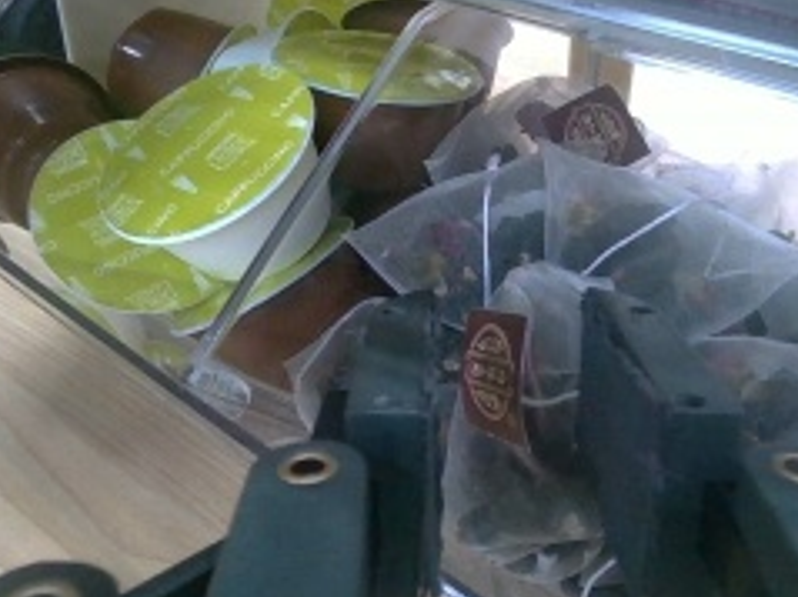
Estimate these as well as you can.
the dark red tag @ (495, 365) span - 17 millimetres.
